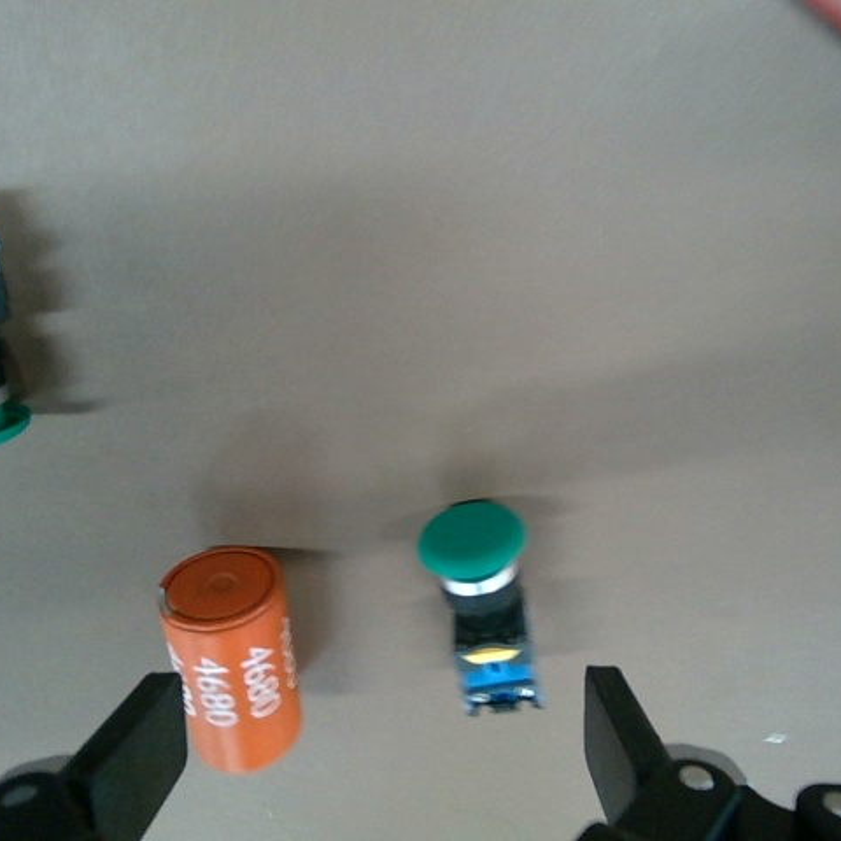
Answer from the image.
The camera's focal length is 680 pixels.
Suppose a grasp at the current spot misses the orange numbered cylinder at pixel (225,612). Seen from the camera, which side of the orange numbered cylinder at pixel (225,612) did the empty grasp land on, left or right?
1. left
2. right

2

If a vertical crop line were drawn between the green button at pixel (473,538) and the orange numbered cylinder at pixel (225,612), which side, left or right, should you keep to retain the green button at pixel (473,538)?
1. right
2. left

1

